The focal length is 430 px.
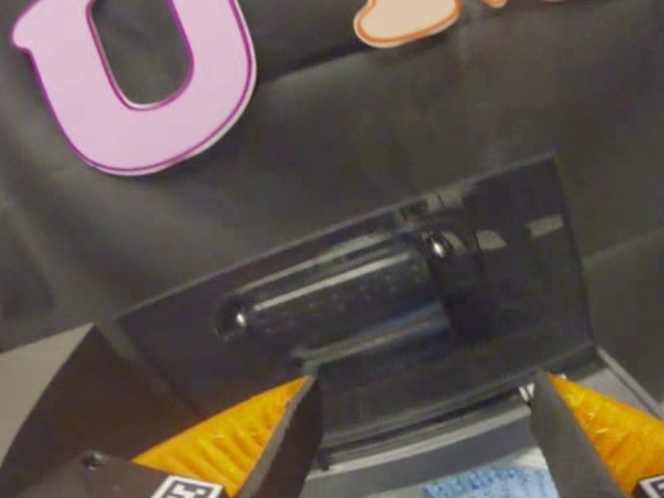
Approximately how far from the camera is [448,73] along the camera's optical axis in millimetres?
401

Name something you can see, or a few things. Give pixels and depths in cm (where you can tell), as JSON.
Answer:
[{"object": "black cloth wall", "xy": [639, 120], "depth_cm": 41.7}, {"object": "washing machine lid", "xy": [372, 303]}]

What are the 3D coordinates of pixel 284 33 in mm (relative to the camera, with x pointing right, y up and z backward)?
(-58, 240, -383)

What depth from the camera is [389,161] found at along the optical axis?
0.45 meters

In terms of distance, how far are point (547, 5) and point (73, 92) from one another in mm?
545

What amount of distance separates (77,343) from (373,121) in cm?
36.1

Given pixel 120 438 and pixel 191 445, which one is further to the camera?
pixel 120 438

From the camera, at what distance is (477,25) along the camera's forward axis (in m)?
0.38

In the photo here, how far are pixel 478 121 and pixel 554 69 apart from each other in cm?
11.5

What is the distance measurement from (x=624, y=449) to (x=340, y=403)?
0.30 metres

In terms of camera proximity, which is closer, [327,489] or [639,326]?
[327,489]

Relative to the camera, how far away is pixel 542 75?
39.8 centimetres

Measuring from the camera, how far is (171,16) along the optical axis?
37.3 centimetres

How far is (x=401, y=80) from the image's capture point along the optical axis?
0.41 metres

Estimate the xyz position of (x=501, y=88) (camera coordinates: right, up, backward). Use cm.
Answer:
(17.4, 19.7, -40.7)

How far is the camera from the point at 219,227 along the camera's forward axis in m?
0.48

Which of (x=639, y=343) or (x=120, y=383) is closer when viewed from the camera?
(x=120, y=383)

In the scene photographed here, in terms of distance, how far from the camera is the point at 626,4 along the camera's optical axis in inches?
13.83
